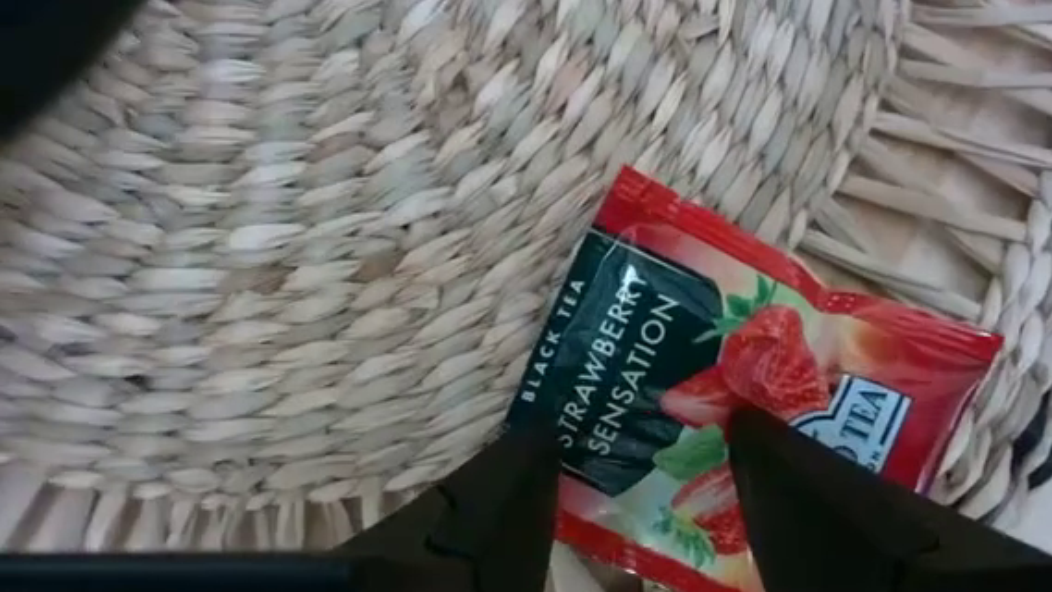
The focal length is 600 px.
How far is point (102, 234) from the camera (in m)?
0.087
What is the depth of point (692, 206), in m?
0.102
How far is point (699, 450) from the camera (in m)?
0.106
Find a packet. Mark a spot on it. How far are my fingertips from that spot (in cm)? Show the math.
Where the fingertips would meet: at (650, 439), depth: about 11.0 cm
Packet: at (696, 326), depth: about 10.3 cm
Ahead = object depth - fingertip depth = 10.3 - 11.0 = -0.7 cm
Right of the fingertips: about 0.7 cm
Down from the fingertips: about -2.0 cm
Distance = sqrt(ahead^2 + right^2 + down^2) = sqrt((-0.7)^2 + 0.7^2 + (-2.0)^2) = 2.2 cm
